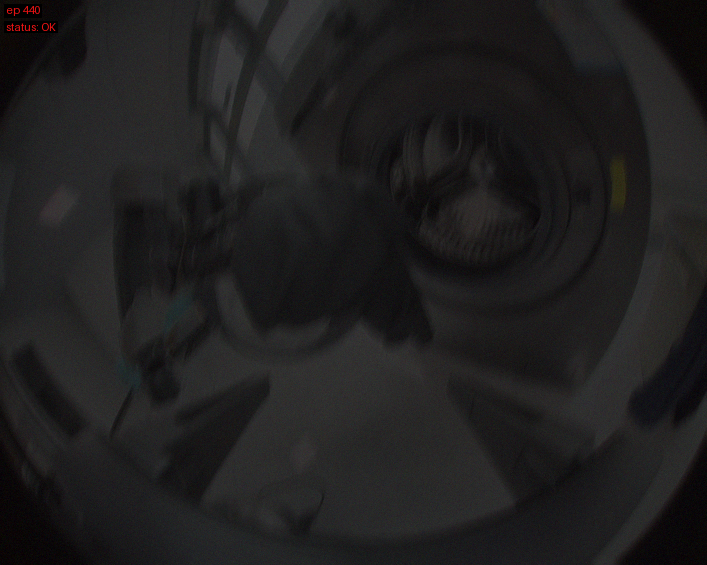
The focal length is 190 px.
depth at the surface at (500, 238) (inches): 18.6
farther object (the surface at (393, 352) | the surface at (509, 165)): surface at (393, 352)
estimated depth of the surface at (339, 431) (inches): 20.1
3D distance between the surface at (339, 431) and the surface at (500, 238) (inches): 30.4
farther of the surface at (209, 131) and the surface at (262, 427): surface at (209, 131)
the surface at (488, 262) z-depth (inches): 13.2
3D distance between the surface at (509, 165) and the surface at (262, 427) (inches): 47.7
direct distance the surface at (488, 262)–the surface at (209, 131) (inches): 149.6
